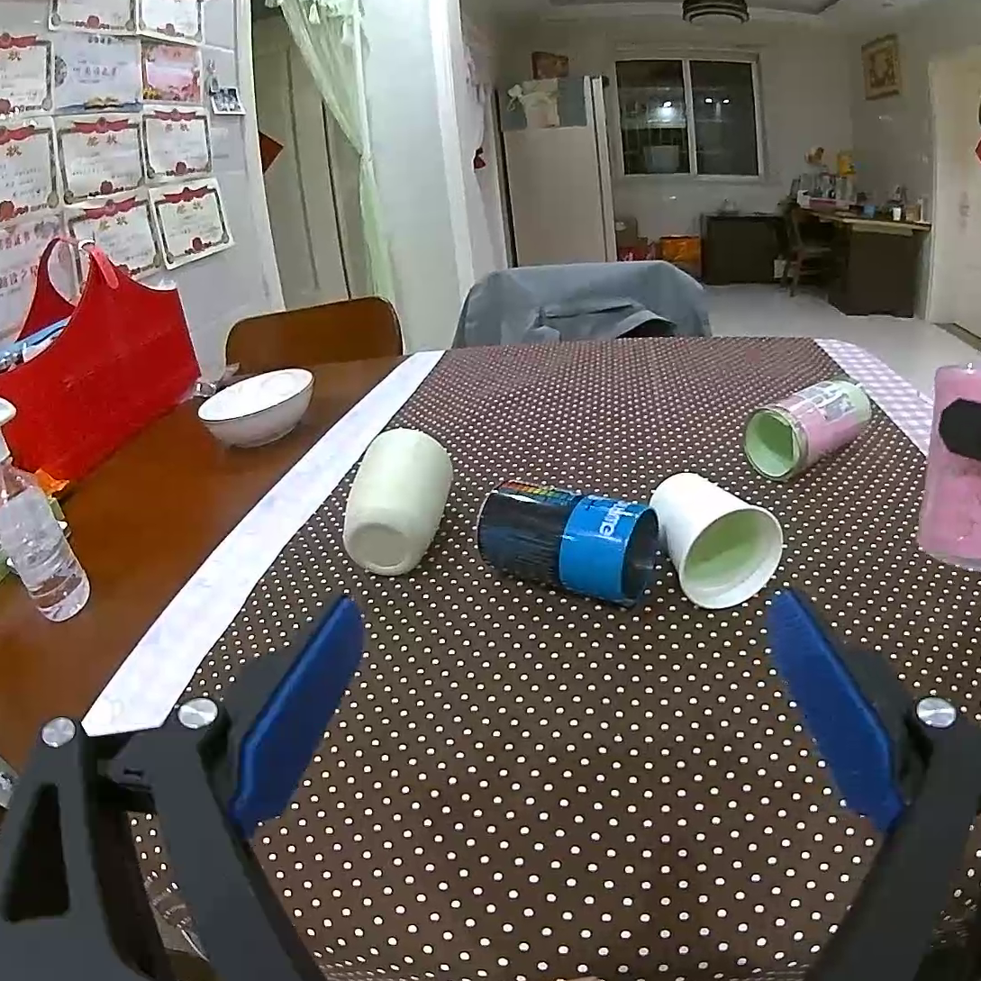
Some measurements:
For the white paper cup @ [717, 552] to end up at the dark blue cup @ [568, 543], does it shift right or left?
left
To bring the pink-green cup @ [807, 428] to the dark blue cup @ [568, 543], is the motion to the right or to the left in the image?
left
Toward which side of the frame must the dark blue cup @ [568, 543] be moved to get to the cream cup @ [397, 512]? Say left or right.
left
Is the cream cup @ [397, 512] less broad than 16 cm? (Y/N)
Y
